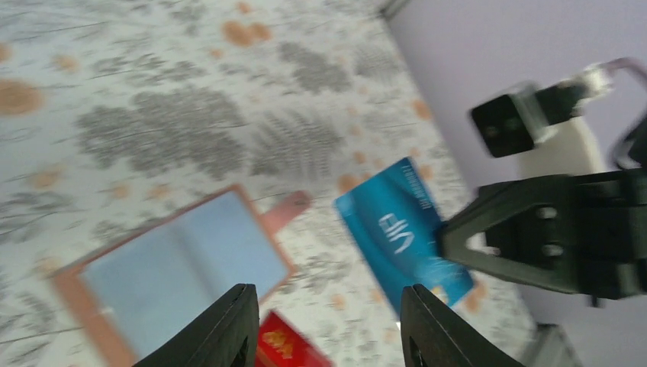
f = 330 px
Prompt: What distance is there between the surface at (304,142) and the surface at (221,306)? Use centimetres. A rough figure will do. Just the number.
Response: 34

Prompt: I'd like to know which is nearer the camera: the surface at (528,122) or the surface at (513,310).
Response: surface at (528,122)

Prompt: Relative to the camera, is the surface at (201,170) nearer than the surface at (304,142)?
Response: Yes

Prompt: Work out how far the surface at (330,104) is from the camera's viewpoint. Use centimetres. A rough figure will do. Just the number.
Response: 47

Prompt: which of the surface at (221,306) and the surface at (465,223) does the camera see from farther away
Response: surface at (465,223)

Prompt: How far apart, point to point, are the surface at (528,122) and the surface at (201,170)? Use centimetres. A rough figure will do. Just the number.
Response: 27

Prompt: Estimate the real-world distance between the surface at (330,104) and the surface at (513,310). Use centimetres. A rough figure will do. Just the number.
Response: 45

